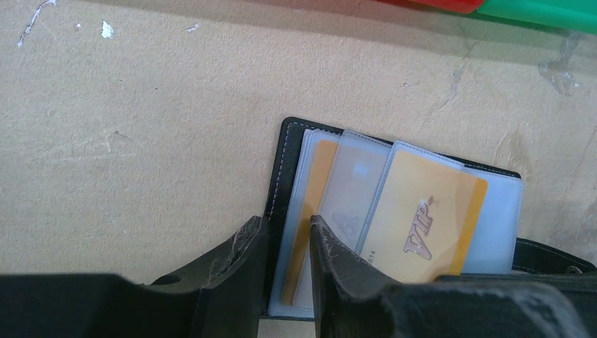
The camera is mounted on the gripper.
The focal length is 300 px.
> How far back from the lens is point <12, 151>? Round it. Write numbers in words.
Five inches
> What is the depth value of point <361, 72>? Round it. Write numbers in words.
Seven inches
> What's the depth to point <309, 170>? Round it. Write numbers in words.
Six inches
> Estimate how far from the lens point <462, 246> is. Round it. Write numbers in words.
Six inches
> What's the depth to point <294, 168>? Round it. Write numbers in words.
Six inches
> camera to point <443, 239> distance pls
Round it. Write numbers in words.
Six inches
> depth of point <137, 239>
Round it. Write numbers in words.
Six inches
